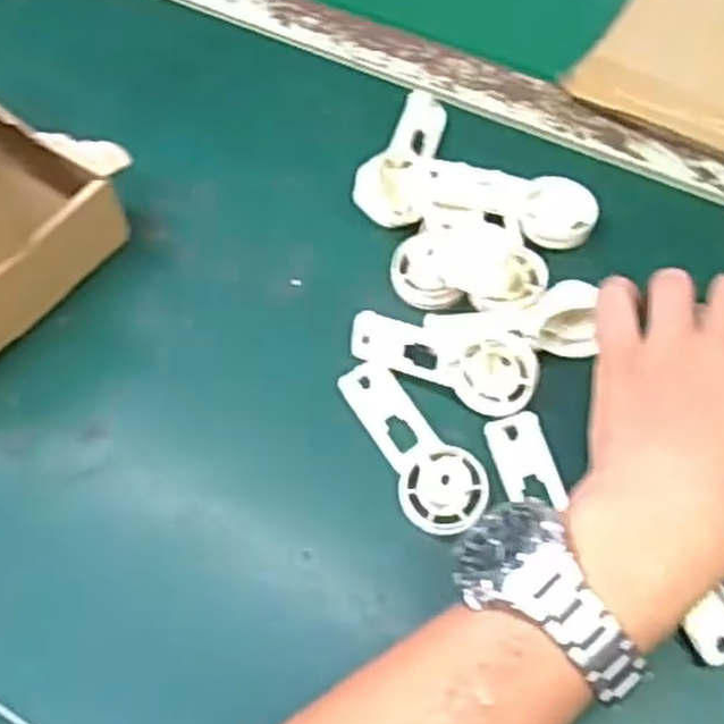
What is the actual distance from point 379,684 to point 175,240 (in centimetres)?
28.2

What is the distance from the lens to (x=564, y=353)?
1.471 ft

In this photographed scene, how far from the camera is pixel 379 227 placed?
490 mm

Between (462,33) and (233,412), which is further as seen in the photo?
(462,33)

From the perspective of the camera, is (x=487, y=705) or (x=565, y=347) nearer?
(x=487, y=705)

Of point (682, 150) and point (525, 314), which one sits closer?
point (525, 314)

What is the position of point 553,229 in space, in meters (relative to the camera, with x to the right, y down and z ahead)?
(0.102, -0.071, 0.471)

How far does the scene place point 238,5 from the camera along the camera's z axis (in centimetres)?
60.5

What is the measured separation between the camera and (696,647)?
0.382m

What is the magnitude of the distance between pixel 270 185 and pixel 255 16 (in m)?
0.155

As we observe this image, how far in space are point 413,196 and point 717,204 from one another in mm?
173

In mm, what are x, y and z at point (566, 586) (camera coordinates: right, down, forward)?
(73, 80, 323)

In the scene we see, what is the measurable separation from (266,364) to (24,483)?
13.4 cm

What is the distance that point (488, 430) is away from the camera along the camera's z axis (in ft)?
1.432

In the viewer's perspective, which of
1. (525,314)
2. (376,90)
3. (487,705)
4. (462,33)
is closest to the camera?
(487,705)

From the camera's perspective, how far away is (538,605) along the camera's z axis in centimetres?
32.3

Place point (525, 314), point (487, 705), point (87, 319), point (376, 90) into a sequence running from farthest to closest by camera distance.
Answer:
point (376, 90), point (87, 319), point (525, 314), point (487, 705)

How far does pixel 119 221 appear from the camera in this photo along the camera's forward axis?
496mm

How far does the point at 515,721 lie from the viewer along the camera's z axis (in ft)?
1.049

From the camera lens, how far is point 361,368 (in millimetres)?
452

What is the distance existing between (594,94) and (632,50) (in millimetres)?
59

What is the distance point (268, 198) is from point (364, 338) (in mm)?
115

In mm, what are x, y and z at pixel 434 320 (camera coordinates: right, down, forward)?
(36, -21, 448)
